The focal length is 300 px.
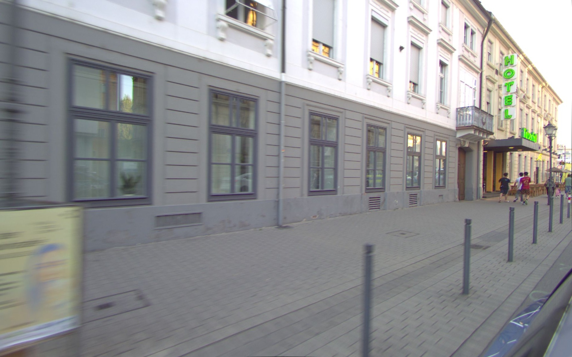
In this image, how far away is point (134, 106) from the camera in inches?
243

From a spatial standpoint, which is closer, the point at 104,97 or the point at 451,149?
the point at 104,97

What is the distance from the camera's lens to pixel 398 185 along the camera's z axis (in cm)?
1228

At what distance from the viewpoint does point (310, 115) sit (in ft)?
28.8

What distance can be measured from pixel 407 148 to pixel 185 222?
1009 cm

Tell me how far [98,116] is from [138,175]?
1.40m

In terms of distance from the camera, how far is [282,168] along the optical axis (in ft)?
25.9

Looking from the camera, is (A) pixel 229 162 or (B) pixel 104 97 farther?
(A) pixel 229 162

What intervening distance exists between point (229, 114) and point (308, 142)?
246cm

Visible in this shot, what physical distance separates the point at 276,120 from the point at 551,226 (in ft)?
28.6

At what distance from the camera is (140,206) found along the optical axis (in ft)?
18.8

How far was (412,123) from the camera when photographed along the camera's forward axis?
12.9m

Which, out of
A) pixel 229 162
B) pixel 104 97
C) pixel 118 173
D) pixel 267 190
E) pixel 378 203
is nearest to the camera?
pixel 104 97

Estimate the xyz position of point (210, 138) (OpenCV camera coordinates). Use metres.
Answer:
(-1.79, -0.89, 7.38)

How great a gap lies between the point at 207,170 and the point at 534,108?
3517cm

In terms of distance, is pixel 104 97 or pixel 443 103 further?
pixel 443 103

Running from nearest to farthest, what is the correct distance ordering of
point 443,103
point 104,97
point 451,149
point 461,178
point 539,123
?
point 104,97, point 443,103, point 451,149, point 461,178, point 539,123

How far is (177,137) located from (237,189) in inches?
90.0

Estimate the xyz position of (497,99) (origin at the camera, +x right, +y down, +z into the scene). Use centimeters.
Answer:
(1540, -520, 2111)

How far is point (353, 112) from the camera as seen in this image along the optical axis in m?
10.2

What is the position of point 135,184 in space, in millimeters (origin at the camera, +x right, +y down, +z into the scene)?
(-2962, 173, 5983)

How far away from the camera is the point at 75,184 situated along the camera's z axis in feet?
16.9

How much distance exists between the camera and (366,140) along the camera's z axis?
12.6 m
